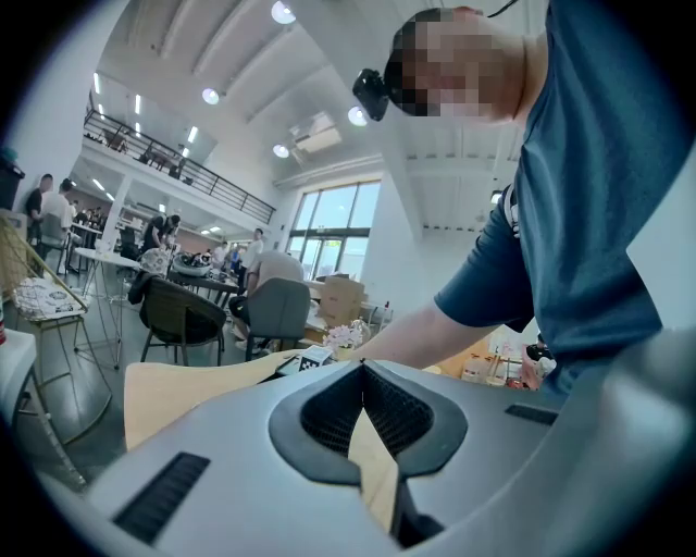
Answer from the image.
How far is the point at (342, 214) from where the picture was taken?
Roughly 4.93 meters.
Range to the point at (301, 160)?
Its depth is about 5.14 meters.
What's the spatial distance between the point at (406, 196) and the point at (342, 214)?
It's about 2.98 meters.
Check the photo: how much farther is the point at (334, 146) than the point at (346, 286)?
It's 1.80 meters deeper.
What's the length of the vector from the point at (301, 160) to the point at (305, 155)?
Close to 0.25 meters.
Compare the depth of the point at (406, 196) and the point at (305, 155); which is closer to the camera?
It looks like the point at (406, 196) is nearer.
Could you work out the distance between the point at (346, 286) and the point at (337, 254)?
Estimated: 2.33 meters.
